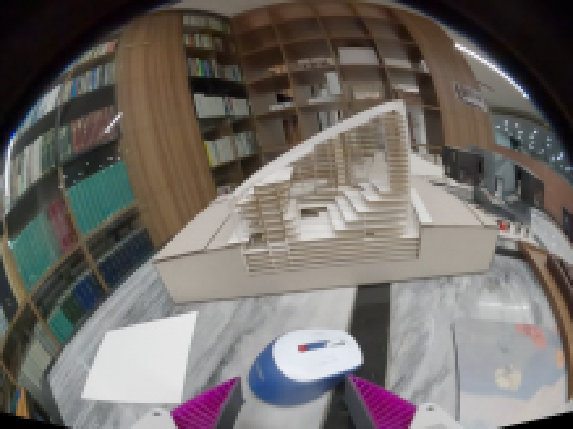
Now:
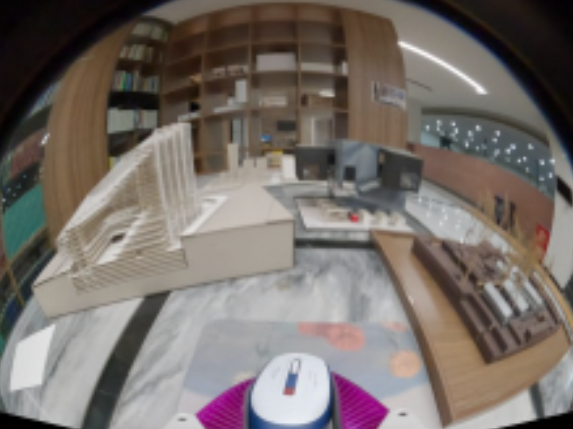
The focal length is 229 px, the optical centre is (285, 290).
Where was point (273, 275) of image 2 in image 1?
[478, 277]
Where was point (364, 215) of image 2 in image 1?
[510, 225]
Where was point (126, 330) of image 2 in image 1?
[352, 327]
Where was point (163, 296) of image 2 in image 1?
[383, 288]
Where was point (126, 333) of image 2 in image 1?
[356, 331]
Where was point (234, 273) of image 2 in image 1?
[452, 270]
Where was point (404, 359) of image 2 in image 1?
[559, 354]
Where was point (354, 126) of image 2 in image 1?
[448, 125]
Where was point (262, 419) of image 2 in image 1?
out of view
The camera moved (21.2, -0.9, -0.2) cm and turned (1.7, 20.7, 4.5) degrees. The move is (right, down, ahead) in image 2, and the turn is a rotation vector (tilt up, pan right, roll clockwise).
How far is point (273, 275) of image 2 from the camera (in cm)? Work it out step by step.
Match in image 1: (478, 277)
Lens distortion: too large to triangulate
Depth ≈ 36.2 cm
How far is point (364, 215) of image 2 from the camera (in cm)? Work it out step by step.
Match in image 1: (510, 225)
Lens distortion: too large to triangulate
Depth ≈ 51.7 cm
